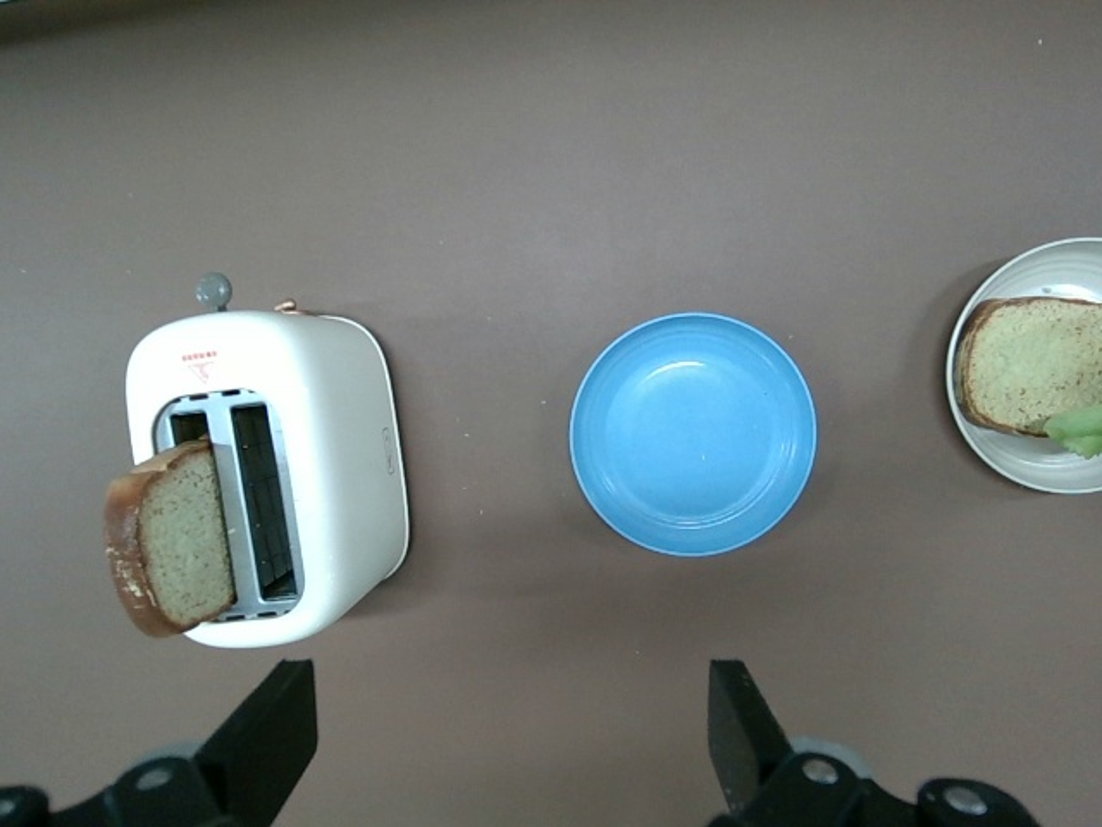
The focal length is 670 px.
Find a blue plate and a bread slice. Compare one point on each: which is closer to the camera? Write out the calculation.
Blue plate: pixel (694, 412), depth ≈ 55.2 cm
Bread slice: pixel (162, 512), depth ≈ 37.6 cm
Comparison: 37.6 < 55.2
Answer: bread slice
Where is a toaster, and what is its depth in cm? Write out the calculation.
Position in the image: (284, 386)
Edge pixels: (244, 311), (298, 637)
Span in the image = sqrt((298 - 244)^2 + (637 - 311)^2) = 330 px
Real span ≈ 21.2 cm
Depth = focal length * real span / span in the image = 670 * 21.2 / 330 = 43.0 cm
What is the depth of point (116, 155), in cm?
57.3
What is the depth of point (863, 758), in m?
0.57
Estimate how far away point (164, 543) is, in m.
0.38
